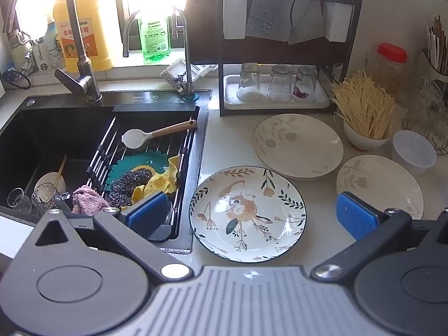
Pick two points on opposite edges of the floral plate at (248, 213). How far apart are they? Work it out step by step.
Real size: about 18.1 cm
Edge pixels: (190, 207), (305, 221)
Size in the image = sqrt((305 - 190)^2 + (221 - 207)^2) = 116 px
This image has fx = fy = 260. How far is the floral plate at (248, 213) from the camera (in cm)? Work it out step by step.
Depth = focal length * real size / size in the image = 260 * 18.1 / 116 = 40.6 cm
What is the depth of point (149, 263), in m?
0.06
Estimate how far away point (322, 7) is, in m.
0.48
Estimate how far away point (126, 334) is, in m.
0.04
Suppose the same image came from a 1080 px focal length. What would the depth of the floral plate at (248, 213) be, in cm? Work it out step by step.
Depth = focal length * real size / size in the image = 1080 * 18.1 / 116 = 168.5 cm
